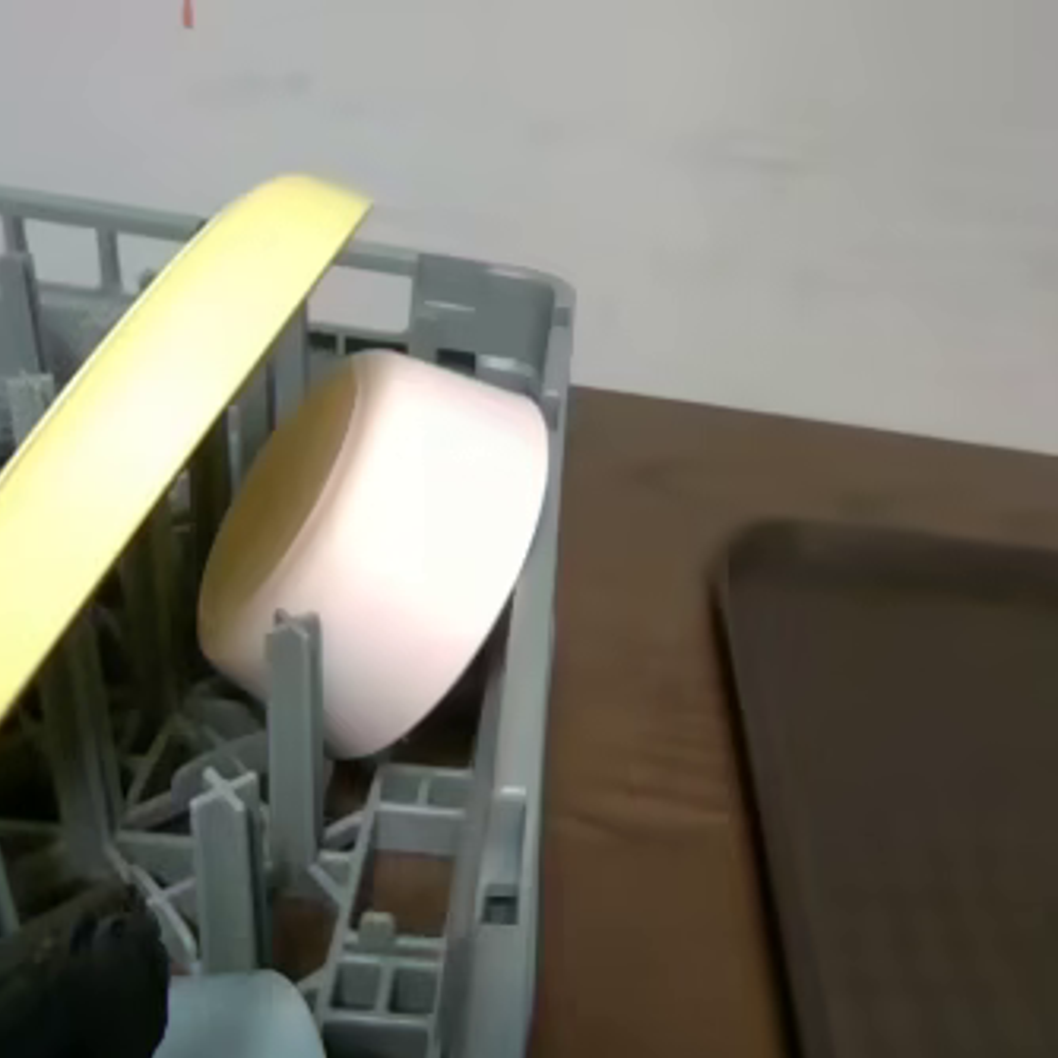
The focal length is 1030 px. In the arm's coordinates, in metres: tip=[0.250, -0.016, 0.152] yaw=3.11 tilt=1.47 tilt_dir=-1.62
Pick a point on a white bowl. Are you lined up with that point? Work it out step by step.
White bowl: pixel (378, 527)
Where the gripper would land, going straight down: below the picture
Gap right in the picture: about -0.054 m
Gap up in the picture: about 0.162 m
Picture right, in the arm's axes = (cos(yaw), sin(yaw)) = (cos(3.11), sin(3.11)) = (-1.000, 0.032)
Picture up, in the arm's axes = (-sin(yaw), cos(yaw)) = (-0.032, -1.000)
Move = gap right * picture right + gap up * picture up = -0.054 * (-1.000, 0.032) + 0.162 * (-0.032, -1.000) = (0.049, -0.164) m
Target = tip + move = (0.250, -0.016) + (0.049, -0.164) = (0.299, -0.180) m
Length of the move = sqrt(0.049^2 + (-0.164)^2) = 0.171 m
Lined up (within 0.02 m)? 0.171 >= 0.02, so no
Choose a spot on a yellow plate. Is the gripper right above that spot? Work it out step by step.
Yellow plate: pixel (96, 464)
Where the gripper would land, going straight down: below the picture
Gap right in the picture: about -0.091 m
Gap up in the picture: about 0.094 m
Picture right, in the arm's axes = (cos(yaw), sin(yaw)) = (cos(3.11), sin(3.11)) = (-1.000, 0.032)
Picture up, in the arm's axes = (-sin(yaw), cos(yaw)) = (-0.032, -1.000)
Move = gap right * picture right + gap up * picture up = -0.091 * (-1.000, 0.032) + 0.094 * (-0.032, -1.000) = (0.088, -0.097) m
Target = tip + move = (0.250, -0.016) + (0.088, -0.097) = (0.338, -0.113) m
Length of the move = sqrt(0.088^2 + (-0.097)^2) = 0.131 m
Lined up (within 0.02 m)? 0.131 >= 0.02, so no
